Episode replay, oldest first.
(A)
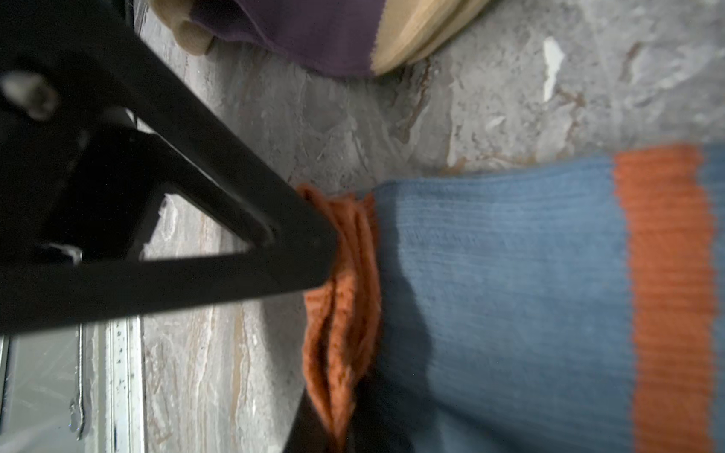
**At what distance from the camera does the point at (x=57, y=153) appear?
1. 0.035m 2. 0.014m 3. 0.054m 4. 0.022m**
3. 0.054m

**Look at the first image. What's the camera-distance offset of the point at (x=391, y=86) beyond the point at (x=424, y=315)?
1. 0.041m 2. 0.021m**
2. 0.021m

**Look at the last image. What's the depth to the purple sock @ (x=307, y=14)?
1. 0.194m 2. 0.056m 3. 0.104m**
3. 0.104m

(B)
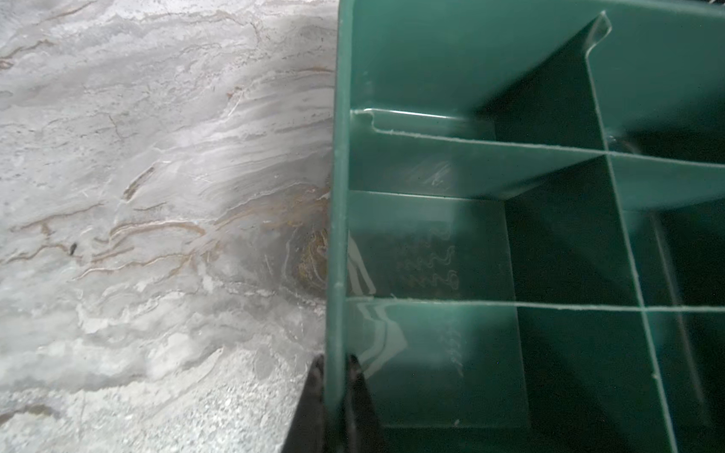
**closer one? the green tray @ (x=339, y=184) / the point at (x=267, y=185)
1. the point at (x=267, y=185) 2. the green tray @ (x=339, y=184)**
2. the green tray @ (x=339, y=184)

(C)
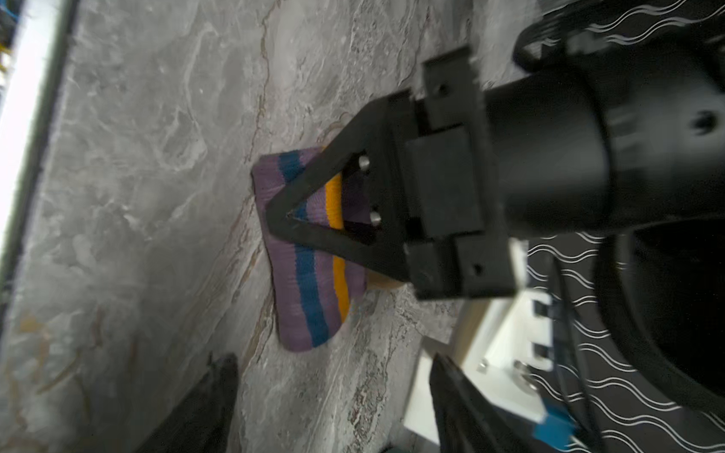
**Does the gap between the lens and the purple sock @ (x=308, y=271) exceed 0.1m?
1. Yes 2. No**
1. Yes

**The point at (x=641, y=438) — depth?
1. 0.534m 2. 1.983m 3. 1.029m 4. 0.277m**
1. 0.534m

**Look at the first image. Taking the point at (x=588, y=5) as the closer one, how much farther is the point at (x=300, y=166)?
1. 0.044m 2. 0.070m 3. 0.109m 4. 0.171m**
1. 0.044m

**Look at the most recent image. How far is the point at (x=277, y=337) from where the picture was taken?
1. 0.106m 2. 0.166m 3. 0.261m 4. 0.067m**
2. 0.166m

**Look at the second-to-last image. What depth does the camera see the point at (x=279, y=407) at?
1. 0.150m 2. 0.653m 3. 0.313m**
1. 0.150m

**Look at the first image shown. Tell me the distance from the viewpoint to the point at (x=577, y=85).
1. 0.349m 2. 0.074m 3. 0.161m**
2. 0.074m

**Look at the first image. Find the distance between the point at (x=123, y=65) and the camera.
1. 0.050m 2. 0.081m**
1. 0.050m

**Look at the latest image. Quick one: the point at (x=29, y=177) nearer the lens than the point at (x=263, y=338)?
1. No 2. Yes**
2. Yes

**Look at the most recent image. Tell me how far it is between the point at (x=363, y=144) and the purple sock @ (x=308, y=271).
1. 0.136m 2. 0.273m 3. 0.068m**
3. 0.068m

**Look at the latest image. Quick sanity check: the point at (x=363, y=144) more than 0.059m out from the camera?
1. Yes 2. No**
1. Yes

